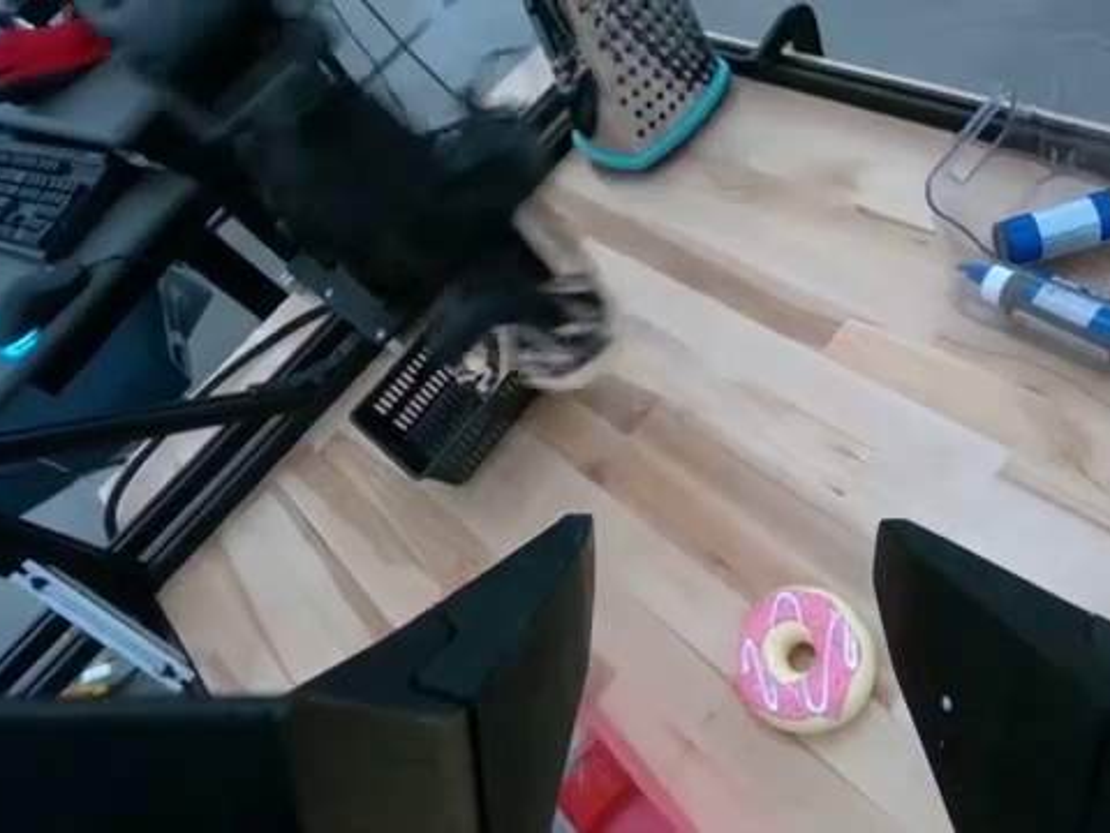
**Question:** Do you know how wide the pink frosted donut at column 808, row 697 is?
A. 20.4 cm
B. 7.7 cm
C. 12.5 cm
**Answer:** B

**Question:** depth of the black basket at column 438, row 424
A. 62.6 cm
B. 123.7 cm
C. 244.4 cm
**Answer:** A

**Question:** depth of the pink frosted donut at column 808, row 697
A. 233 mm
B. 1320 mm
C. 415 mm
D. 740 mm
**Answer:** C

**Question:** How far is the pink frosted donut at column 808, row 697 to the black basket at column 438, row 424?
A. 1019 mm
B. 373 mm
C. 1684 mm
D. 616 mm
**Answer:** B

